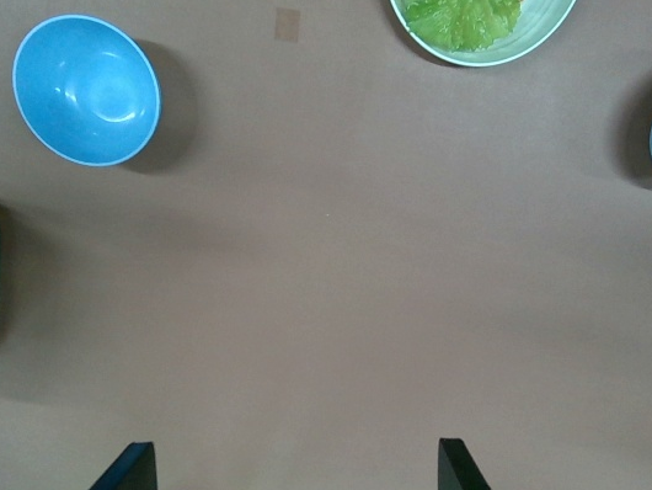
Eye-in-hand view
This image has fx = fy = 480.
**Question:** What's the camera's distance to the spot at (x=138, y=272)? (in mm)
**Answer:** From where the picture was taken, the spot at (x=138, y=272) is about 570 mm away.

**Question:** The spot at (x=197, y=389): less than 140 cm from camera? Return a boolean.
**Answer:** true

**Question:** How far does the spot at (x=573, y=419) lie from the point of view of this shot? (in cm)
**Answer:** Seen from the camera, the spot at (x=573, y=419) lies at a depth of 64.3 cm.

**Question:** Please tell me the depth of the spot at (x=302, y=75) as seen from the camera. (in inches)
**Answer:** Relative to the camera, the spot at (x=302, y=75) sits at a depth of 20.0 in.

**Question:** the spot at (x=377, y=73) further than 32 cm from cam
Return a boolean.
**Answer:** true

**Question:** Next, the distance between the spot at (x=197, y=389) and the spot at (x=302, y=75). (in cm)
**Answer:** The real-world distance between the spot at (x=197, y=389) and the spot at (x=302, y=75) is approximately 41.1 cm.

